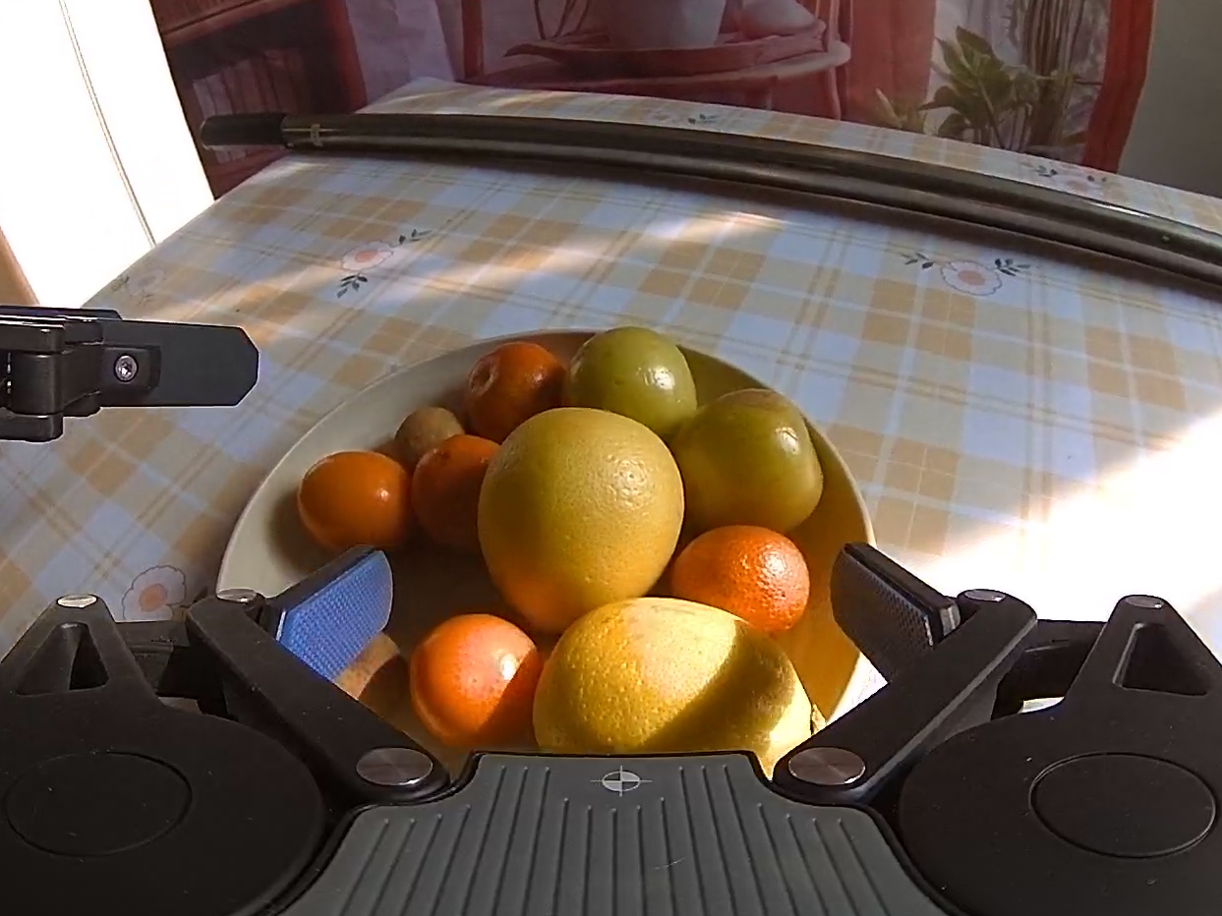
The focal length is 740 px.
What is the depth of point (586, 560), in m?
0.175
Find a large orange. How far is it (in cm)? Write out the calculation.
Position in the image: (511, 381)
Edges: (467, 415), (556, 357)
Size in pixels = √((556 - 467)² + (415 - 357)²) = 106 px
Actual size ≈ 3.7 cm
Distance = focal length × actual size / size in pixels = 740 × 3.7 / 106 = 25.8 cm
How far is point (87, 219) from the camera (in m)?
1.020
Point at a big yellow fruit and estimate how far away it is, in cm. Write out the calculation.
Position in the image: (583, 492)
Edges: (483, 552), (675, 465)
Size in pixels = √((675 - 483)² + (552 - 465)²) = 211 px
Actual size ≈ 5.5 cm
Distance = focal length × actual size / size in pixels = 740 × 5.5 / 211 = 19.3 cm
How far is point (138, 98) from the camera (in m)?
1.030
